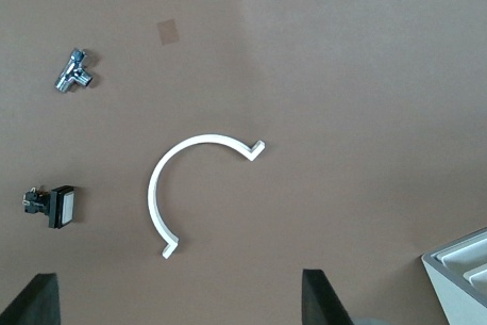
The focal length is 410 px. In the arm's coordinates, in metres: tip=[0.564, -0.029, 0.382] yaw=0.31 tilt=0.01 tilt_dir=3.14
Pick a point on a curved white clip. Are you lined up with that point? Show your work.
Curved white clip: pixel (251, 153)
Going straight down, the gripper lands at: (202, 145)
Error right in the image ~ 0.062 m
Error up in the image ~ -0.008 m
Image right, in the arm's axes = (cos(yaw), sin(yaw)) = (cos(0.31), sin(0.31)) = (0.952, 0.305)
Image up, in the arm's axes = (-sin(yaw), cos(yaw)) = (-0.305, 0.952)
Move = error right * image right + error up * image up = 0.062 * (0.952, 0.305) + (-0.008) * (-0.305, 0.952) = (0.061, 0.011) m
New position = tip + move = (0.564, -0.029) + (0.061, 0.011) = (0.625, -0.018) m
Distance to move = sqrt(0.061**2 + 0.011**2) = 0.062 m
Lined up (within 0.02 m)? 0.062 >= 0.02, so no
